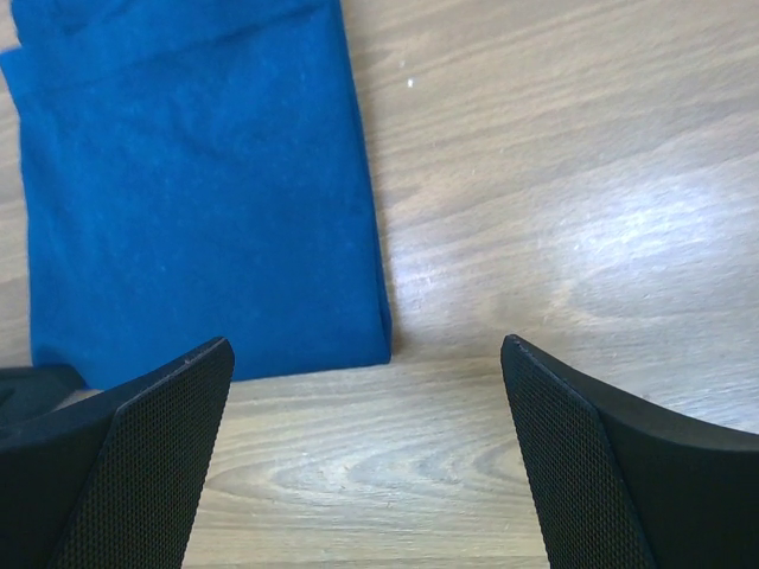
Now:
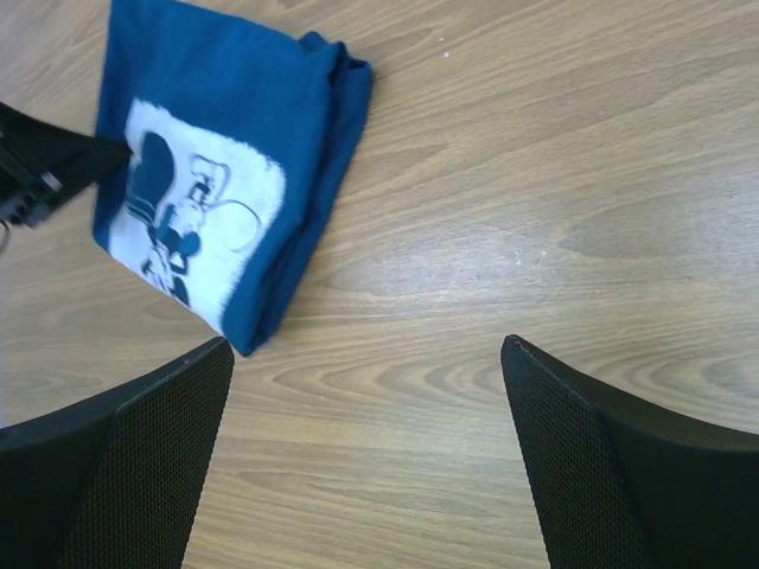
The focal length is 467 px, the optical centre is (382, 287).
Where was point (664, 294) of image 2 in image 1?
[688, 355]
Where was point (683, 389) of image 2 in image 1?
hidden
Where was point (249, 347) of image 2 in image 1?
hidden
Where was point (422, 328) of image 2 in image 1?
[405, 408]
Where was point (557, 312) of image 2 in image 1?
hidden
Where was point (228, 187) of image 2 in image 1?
moved
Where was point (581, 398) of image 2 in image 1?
on the gripper
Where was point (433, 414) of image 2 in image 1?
[428, 511]
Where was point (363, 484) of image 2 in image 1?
out of view
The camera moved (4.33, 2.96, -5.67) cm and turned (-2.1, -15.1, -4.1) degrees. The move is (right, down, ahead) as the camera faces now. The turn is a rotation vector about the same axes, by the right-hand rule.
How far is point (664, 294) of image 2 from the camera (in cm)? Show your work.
In image 1: (688, 355)
Lens distortion: small
With the camera's turn undone = (688, 355) rotated by (2.1, 15.1, 4.1) degrees = (896, 385)
Shift in x = 896 − 664 = 232 px
Pixels from centre = 896 − 382 = 514 px
Depth = (focal length × move right − pixels from centre × move ahead) ÷ shift = (467 × 4.33 − 514 × (-5.67)) ÷ 232 = (2022.11 − (-2914.38)) ÷ 232 = 4936.49 ÷ 232 = 21.3 cm
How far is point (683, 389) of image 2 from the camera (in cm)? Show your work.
In image 1: hidden, so can't triangulate
Depth ≈ 20.7 cm
